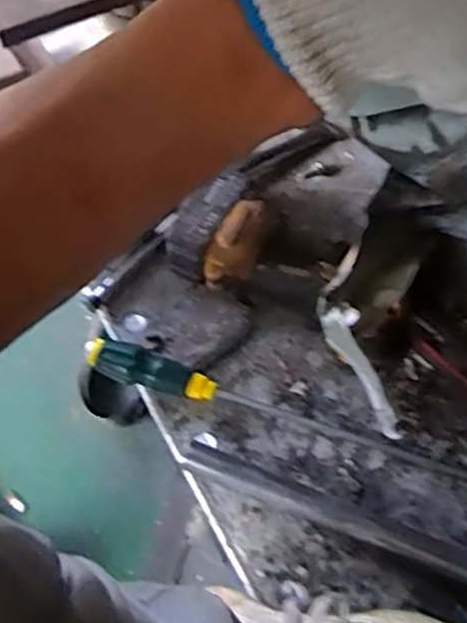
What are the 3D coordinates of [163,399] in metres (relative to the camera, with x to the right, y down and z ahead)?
(-0.065, 0.080, 0.695)

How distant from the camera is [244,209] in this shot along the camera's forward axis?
0.71 meters

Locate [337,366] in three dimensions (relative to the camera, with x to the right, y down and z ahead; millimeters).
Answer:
(106, 53, 705)

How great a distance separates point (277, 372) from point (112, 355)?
161 millimetres

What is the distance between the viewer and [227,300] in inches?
29.32

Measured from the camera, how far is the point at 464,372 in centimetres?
68.3

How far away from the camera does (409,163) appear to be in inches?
14.08

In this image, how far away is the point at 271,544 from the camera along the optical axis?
2.088 ft

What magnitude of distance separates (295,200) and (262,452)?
296 mm

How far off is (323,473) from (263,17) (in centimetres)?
53.8

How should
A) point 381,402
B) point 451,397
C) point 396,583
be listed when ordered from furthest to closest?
point 451,397 → point 396,583 → point 381,402

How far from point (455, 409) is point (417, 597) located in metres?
0.17

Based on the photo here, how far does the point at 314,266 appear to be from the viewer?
2.307 feet

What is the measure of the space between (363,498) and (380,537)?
1.55 inches

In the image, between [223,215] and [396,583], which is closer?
[396,583]

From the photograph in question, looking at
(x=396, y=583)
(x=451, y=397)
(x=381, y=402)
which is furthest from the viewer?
(x=451, y=397)

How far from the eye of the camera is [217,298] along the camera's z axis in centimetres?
75.1

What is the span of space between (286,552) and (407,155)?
40.0 cm

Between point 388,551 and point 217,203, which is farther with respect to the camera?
point 217,203

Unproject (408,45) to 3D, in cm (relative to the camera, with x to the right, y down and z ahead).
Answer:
(5.0, -7.6, 18.5)

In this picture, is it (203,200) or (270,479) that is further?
(203,200)

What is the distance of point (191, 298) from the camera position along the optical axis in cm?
75.0

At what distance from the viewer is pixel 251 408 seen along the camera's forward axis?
2.248 ft
